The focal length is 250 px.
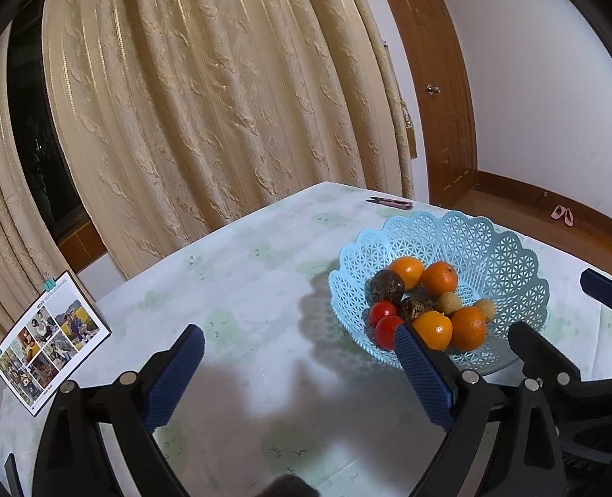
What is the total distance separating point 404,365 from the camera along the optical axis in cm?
9.4

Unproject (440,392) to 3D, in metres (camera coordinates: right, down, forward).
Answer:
(0.045, 0.046, 0.062)

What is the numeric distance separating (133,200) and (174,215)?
14.5 cm

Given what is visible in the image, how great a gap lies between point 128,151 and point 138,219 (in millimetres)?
201

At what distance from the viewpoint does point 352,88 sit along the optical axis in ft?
2.598

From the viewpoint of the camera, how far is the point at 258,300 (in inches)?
12.38

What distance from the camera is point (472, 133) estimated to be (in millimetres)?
1708

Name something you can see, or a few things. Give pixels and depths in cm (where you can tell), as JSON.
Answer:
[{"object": "beige curtain", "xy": [221, 111], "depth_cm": 61.3}, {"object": "photo calendar", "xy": [48, 341]}, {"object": "light blue lattice basket", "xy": [499, 248], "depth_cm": 21.4}]

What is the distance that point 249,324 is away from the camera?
281 mm

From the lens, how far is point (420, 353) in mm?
82

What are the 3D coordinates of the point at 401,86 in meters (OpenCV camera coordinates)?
(0.517, -0.870, 1.053)

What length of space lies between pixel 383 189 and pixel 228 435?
0.990 metres

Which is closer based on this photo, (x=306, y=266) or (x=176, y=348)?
(x=176, y=348)

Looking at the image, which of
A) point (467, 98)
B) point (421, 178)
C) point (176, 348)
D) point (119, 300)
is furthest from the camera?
point (467, 98)

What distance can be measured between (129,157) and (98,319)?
0.405m

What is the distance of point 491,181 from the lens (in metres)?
1.835

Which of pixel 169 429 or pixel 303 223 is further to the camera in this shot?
pixel 303 223

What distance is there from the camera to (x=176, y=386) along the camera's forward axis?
0.240 feet
